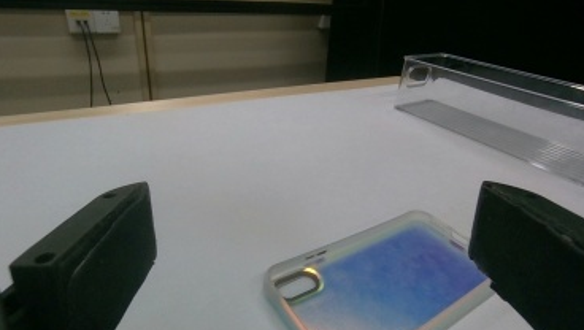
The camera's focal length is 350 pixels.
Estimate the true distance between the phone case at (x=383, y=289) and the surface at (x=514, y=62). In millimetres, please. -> Somewhere around 1000 millimetres.
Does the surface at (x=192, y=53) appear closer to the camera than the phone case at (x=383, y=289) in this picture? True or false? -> false
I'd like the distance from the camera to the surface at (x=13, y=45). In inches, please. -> I'd estimate 43.9 inches.
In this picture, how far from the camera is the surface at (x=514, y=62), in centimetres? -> Approximately 96.5 centimetres.
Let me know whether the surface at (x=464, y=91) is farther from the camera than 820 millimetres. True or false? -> false
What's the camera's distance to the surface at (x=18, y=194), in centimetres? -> It's about 25.0 centimetres away.
